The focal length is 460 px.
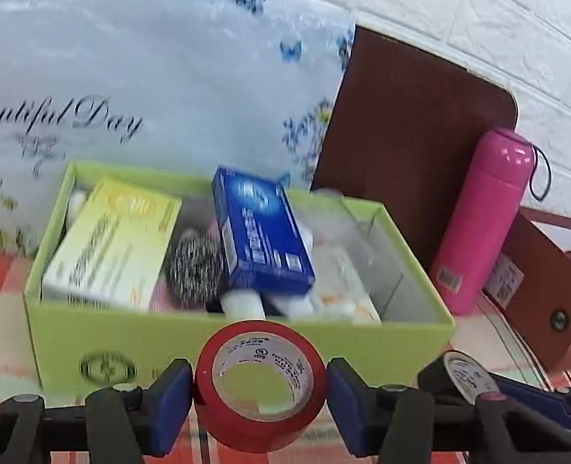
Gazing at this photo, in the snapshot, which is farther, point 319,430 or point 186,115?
point 186,115

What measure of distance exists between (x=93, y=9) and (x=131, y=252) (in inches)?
7.15

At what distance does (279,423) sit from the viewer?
0.13 meters

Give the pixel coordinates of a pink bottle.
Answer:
[486,217]

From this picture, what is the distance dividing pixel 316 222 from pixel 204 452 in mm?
226

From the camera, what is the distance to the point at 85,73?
306 mm

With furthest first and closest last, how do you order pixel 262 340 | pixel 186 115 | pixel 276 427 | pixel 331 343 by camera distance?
1. pixel 186 115
2. pixel 331 343
3. pixel 262 340
4. pixel 276 427

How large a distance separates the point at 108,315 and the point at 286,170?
0.716 feet

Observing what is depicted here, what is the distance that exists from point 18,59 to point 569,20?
0.55m

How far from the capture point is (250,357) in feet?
0.48

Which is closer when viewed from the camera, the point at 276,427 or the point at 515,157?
the point at 276,427

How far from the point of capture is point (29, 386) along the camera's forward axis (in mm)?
253

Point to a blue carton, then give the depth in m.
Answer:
[262,233], 0.303 m

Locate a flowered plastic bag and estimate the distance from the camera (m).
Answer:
[70, 100], 0.312 m

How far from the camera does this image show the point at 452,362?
7.62 inches

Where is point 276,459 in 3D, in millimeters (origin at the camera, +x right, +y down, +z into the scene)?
(-5, 149, 272)

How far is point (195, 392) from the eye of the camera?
0.443 ft

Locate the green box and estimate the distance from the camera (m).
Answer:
(82,343), 0.235 m

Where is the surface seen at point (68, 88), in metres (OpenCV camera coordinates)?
(-0.164, -0.112, 0.307)

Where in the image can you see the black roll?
(466, 376)

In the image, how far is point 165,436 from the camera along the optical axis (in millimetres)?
102

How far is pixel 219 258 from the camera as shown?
291mm

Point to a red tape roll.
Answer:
[260,386]
